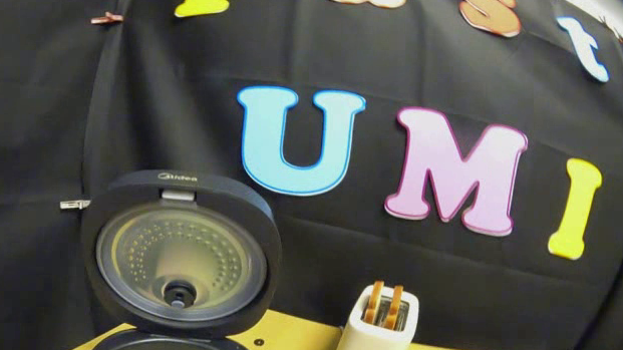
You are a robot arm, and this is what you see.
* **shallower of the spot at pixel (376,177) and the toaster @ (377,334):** the toaster @ (377,334)
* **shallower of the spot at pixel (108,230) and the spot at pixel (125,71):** the spot at pixel (108,230)
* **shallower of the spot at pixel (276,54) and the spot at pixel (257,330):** the spot at pixel (257,330)
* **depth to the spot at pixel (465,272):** 700 mm
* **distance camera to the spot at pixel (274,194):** 787 mm
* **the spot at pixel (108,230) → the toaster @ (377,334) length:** 429 mm
